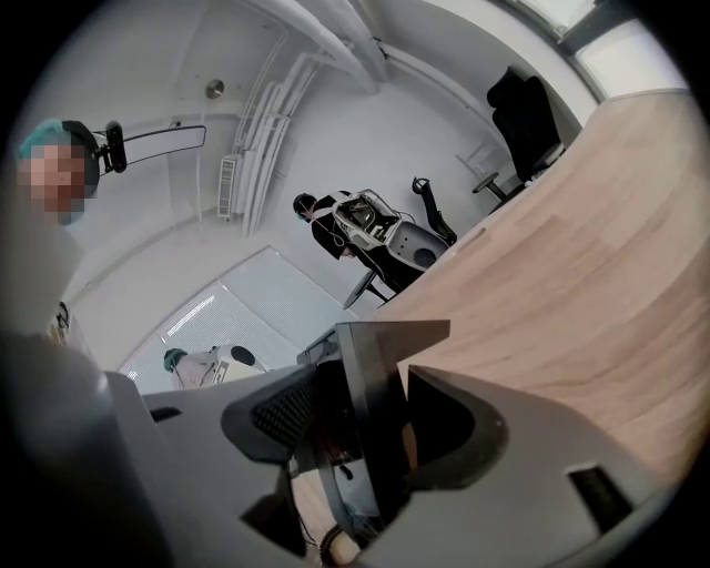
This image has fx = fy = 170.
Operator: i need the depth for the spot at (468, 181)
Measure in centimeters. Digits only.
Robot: 145
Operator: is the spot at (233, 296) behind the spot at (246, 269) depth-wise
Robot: No.
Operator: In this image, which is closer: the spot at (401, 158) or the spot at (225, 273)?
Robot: spot at (401, 158)
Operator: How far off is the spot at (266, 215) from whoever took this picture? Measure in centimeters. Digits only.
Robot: 264
